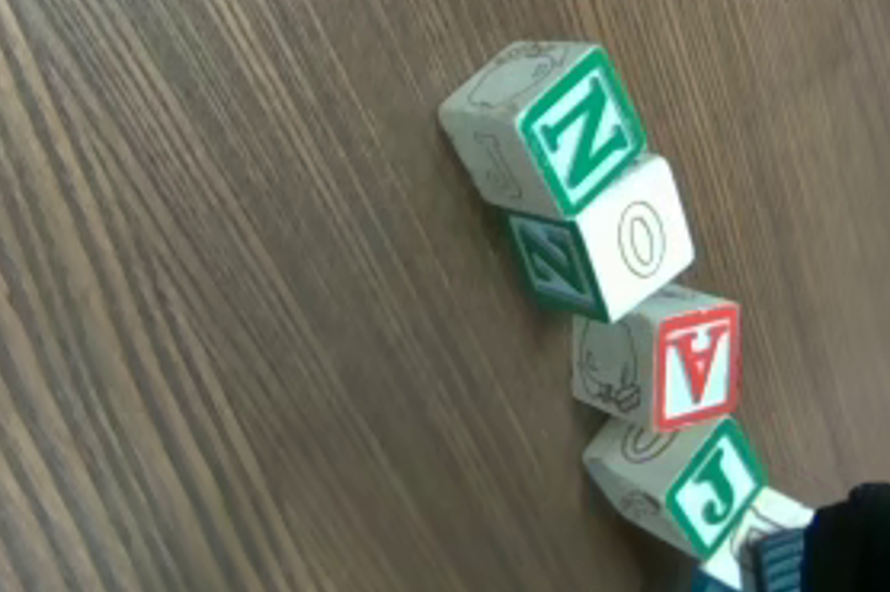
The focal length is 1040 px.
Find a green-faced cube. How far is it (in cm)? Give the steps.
Location: (542, 126)
Opposite edges: (469, 172), (621, 83)
Size in pixels = sqrt((621 - 469)**2 + (172 - 83)**2) = 176 px
True size ~ 4.0 cm
Distance from the camera = focal length * true size / size in pixels = 1040 * 4.0 / 176 = 23.6 cm
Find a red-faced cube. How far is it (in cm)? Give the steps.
Location: (657, 360)
Opposite edges: (574, 358), (737, 358)
Size in pixels = 737 - 574 = 163 px
True size ~ 4.1 cm
Distance from the camera = focal length * true size / size in pixels = 1040 * 4.1 / 163 = 26.2 cm
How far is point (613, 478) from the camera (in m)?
0.278
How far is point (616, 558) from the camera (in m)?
0.297
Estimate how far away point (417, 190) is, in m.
0.248
